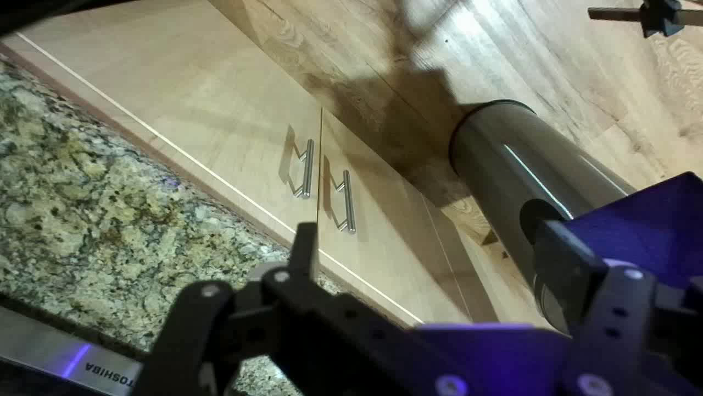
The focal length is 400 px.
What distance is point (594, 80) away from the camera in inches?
47.72

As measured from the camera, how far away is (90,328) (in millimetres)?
439

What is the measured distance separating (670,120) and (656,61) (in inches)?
8.72

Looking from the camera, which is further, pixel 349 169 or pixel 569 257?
pixel 349 169

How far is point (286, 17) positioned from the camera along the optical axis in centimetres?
105.6

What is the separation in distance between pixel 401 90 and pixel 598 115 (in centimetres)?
63.7

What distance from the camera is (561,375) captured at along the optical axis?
0.074 m

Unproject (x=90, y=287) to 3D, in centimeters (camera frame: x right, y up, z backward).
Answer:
(-27.0, -9.1, -41.2)

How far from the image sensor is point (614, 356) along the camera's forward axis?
77 millimetres

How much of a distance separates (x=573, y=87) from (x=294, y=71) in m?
0.835

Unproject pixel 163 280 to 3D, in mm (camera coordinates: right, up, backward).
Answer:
(-195, -84, -413)

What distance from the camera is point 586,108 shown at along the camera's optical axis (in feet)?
4.127

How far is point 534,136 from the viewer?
3.243 feet

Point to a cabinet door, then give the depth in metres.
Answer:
(390, 236), 0.789 metres

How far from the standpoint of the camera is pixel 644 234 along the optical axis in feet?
2.041

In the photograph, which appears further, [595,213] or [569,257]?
[595,213]

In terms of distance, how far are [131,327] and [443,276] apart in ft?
2.006

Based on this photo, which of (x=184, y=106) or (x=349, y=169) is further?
(x=349, y=169)
